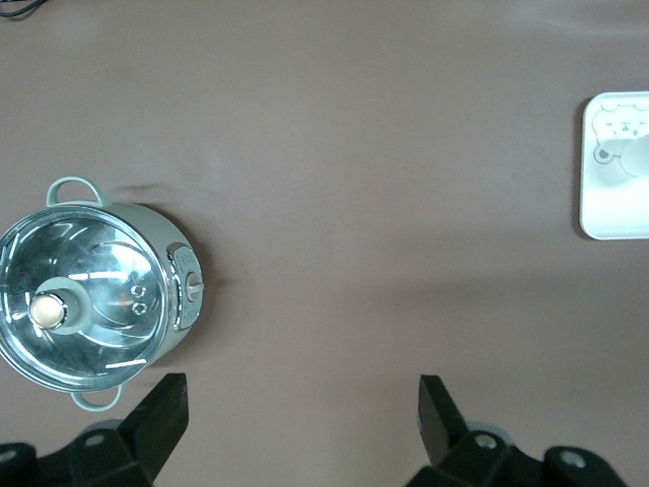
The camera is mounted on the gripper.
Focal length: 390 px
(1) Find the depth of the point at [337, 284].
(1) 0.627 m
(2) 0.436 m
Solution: (1)
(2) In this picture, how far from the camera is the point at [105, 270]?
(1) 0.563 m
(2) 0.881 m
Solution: (1)
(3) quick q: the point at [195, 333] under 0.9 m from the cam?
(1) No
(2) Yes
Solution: (2)
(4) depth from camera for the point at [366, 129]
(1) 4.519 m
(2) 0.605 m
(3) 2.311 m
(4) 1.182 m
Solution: (2)
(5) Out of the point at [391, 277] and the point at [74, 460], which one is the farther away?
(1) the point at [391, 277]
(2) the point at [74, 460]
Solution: (1)
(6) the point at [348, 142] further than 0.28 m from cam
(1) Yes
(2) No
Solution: (1)
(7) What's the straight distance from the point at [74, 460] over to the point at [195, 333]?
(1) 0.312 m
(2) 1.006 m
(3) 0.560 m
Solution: (3)
